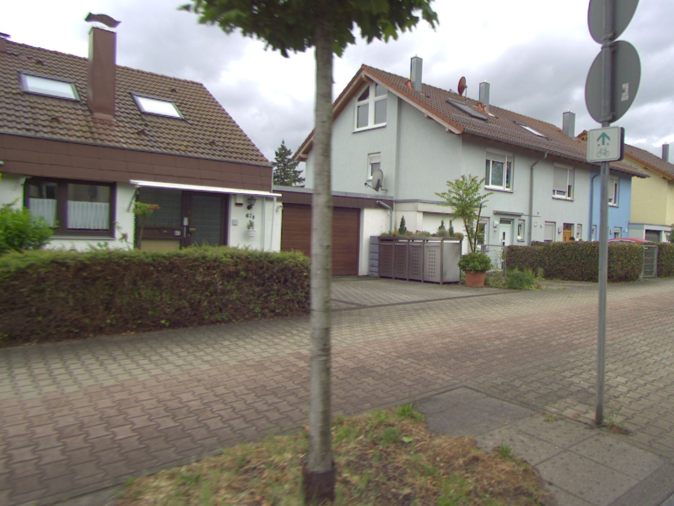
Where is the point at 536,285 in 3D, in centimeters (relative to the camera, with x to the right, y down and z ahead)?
(509, 80, 1208)

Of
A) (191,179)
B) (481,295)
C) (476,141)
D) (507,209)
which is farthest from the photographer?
(507,209)

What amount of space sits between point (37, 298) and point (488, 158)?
17254 millimetres

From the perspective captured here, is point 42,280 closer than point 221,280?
Yes

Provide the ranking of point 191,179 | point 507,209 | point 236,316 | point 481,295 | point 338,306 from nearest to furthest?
point 236,316 → point 338,306 → point 481,295 → point 191,179 → point 507,209

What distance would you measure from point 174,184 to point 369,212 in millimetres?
6528

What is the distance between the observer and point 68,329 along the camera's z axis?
608 cm

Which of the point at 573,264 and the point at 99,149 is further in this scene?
the point at 573,264

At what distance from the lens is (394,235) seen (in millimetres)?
14699

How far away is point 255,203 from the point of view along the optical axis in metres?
13.7

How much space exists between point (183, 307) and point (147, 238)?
6.09m

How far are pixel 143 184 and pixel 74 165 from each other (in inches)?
58.5

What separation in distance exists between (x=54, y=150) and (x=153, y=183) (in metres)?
1.96

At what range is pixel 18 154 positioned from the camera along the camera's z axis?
10.4 meters

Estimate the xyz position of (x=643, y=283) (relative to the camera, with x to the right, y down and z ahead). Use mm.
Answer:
(8680, 836, 13201)

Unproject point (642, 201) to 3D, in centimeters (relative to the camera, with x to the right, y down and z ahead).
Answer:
(2074, -336, 3143)

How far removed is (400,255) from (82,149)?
849cm

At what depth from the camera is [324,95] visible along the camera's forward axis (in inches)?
96.2

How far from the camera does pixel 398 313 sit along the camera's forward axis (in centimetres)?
794

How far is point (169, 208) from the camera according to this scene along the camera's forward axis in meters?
12.5

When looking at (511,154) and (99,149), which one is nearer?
(99,149)

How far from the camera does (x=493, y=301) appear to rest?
9.24 metres

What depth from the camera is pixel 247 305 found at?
7.36 metres
